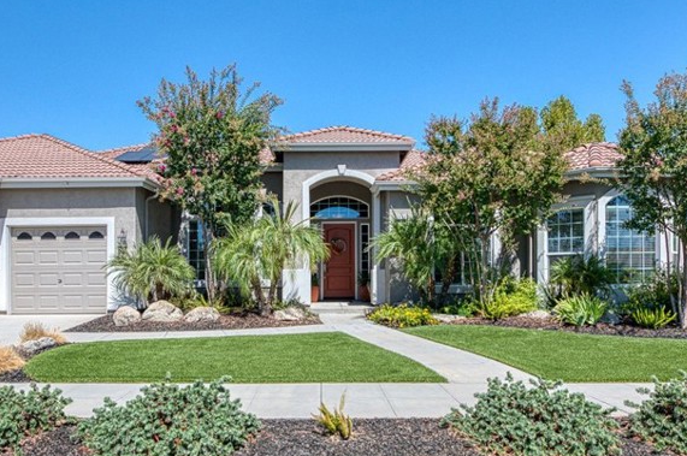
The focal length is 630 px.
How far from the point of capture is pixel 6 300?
15722 mm

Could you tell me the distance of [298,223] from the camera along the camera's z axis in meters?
16.4

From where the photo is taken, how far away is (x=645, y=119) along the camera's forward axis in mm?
13135

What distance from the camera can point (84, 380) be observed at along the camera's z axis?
8158mm

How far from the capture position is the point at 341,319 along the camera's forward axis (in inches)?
597

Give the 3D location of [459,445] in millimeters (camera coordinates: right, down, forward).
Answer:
(979, 1899, 5866)

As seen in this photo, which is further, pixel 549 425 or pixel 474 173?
pixel 474 173

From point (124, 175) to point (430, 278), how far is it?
8.14 meters

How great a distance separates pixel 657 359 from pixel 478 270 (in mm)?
5776

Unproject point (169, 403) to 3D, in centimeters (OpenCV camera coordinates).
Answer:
(-157, 157, 559)

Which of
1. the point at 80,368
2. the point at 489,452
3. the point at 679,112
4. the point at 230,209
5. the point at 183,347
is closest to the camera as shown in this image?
the point at 489,452

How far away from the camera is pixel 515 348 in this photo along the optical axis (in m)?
11.2

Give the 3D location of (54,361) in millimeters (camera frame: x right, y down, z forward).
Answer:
(-4404, 2040, 9279)

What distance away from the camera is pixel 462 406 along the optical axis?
21.0 ft

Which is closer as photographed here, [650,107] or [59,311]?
[650,107]

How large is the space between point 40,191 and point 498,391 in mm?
13549

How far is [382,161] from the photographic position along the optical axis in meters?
17.6

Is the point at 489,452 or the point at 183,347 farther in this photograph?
the point at 183,347

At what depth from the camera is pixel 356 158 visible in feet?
57.2

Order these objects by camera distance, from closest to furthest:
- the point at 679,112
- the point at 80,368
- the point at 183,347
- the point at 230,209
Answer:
1. the point at 80,368
2. the point at 183,347
3. the point at 679,112
4. the point at 230,209

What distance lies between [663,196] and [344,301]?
8701 millimetres

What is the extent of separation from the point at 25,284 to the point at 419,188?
10.4 meters

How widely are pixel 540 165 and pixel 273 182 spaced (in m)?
7.32
